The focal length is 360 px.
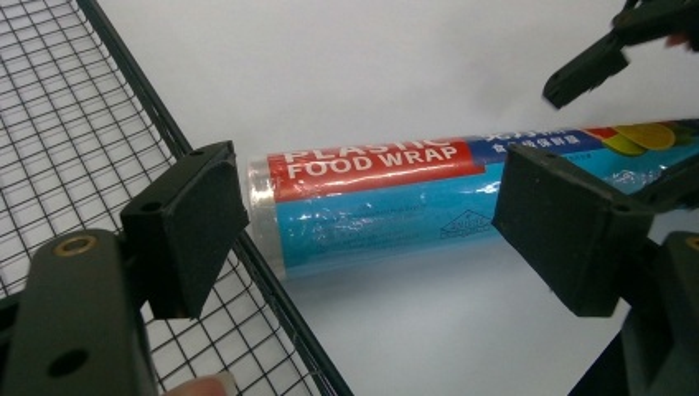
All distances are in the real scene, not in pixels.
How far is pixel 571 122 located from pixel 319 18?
0.702ft

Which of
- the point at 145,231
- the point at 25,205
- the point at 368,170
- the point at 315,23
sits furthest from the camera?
the point at 315,23

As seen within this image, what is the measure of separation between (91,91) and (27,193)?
0.07m

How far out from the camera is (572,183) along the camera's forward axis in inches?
3.09

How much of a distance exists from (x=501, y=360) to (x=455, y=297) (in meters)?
0.04

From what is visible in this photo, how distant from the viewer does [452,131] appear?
0.25 m

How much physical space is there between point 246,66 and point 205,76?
0.03 metres

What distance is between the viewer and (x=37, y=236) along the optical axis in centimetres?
17.7

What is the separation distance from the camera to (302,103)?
23.9cm

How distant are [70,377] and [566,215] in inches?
3.68

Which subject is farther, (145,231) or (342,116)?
(342,116)

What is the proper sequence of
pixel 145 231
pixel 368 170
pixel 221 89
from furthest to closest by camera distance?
pixel 221 89 > pixel 368 170 > pixel 145 231

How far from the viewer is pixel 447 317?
18.6cm

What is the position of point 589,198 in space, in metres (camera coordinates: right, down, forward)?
(0.050, 0.000, 0.074)

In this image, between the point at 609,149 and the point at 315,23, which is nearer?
the point at 609,149

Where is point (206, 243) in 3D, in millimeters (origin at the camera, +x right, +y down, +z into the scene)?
(-34, 11, 85)

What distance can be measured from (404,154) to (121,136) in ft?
0.55

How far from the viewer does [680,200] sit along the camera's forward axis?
0.488ft

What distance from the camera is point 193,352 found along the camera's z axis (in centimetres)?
16.4

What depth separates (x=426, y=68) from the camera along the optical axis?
276 millimetres

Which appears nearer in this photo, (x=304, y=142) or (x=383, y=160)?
(x=383, y=160)

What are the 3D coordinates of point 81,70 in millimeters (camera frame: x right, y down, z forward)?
(-170, -81, 226)

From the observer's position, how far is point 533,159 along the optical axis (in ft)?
0.30
